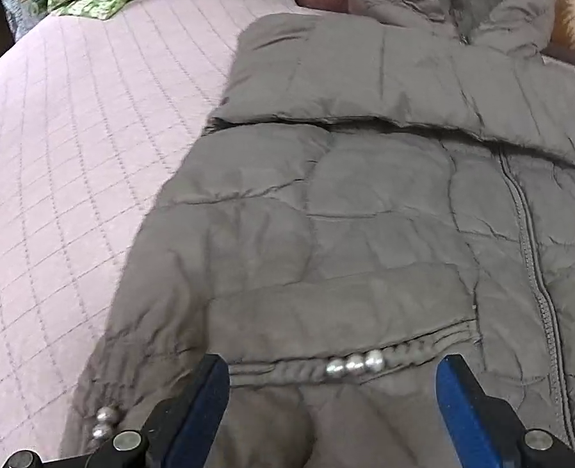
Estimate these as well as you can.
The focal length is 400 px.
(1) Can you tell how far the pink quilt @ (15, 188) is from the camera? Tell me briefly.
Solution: Roughly 32.2 centimeters from the viewpoint.
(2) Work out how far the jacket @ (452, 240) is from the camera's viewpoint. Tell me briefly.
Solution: Around 22.9 centimeters.
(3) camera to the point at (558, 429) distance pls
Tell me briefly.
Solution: Roughly 15.2 centimeters.
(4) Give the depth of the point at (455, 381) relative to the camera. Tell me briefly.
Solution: Somewhere near 9.0 centimeters.
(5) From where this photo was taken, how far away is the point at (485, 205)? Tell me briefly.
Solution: Around 25.4 centimeters.
